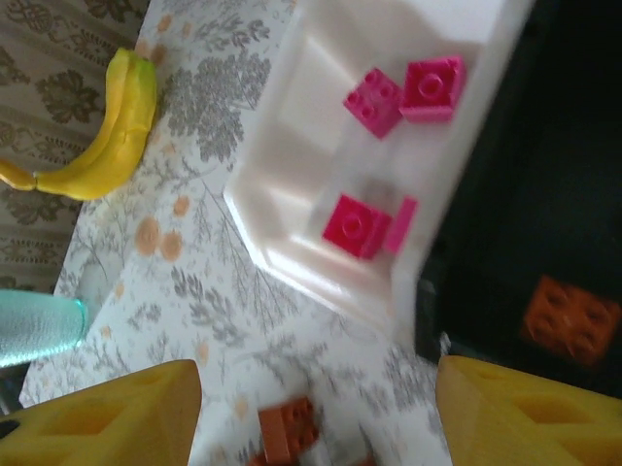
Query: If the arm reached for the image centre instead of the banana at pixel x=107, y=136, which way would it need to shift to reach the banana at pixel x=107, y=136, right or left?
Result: left
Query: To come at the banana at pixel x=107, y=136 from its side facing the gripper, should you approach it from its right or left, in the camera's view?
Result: right
